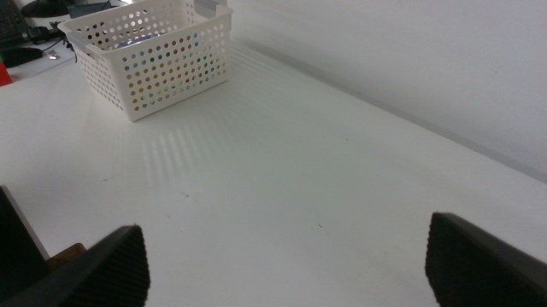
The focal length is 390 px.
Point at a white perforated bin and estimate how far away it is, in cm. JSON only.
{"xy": [149, 73], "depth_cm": 66.9}
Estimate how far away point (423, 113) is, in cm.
73.8
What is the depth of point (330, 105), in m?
0.74
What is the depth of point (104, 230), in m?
0.51
